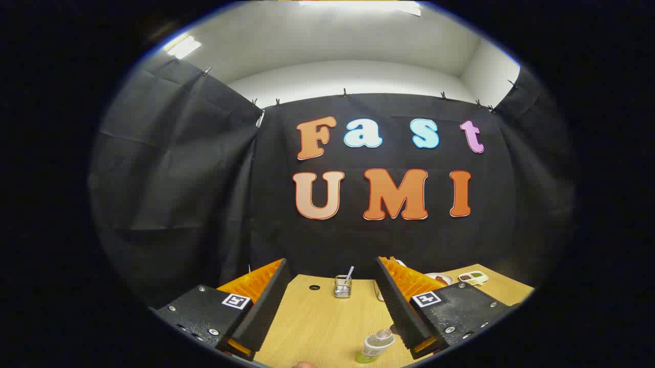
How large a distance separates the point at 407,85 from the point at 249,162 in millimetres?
1559

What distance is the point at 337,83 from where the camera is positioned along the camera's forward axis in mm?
1264

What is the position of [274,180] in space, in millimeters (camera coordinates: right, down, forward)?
(-362, -76, 1014)

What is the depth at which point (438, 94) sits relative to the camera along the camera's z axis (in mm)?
1080

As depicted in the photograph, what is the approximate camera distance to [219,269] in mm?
664

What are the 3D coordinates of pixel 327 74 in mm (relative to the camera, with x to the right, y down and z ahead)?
(-43, -1367, 1329)

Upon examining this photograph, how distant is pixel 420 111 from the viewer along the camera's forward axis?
97.4cm

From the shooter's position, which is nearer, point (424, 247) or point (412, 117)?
point (424, 247)

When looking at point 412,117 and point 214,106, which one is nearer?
point 214,106

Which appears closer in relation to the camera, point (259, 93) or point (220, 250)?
point (220, 250)

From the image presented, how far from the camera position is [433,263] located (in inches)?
30.07

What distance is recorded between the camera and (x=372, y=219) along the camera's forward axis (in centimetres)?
87.3

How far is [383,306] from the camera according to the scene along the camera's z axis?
0.494 meters

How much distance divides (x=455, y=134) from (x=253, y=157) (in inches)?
57.70

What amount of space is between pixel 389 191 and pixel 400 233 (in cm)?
27.4

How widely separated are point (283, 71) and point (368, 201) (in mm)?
2017

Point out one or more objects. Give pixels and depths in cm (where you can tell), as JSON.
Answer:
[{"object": "round dish", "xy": [441, 278], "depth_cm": 62.3}, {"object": "bottle", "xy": [377, 345]}, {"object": "wooden desk", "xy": [327, 322]}, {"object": "small glass holder", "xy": [342, 286]}]

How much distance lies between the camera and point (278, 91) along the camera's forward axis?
1372 millimetres
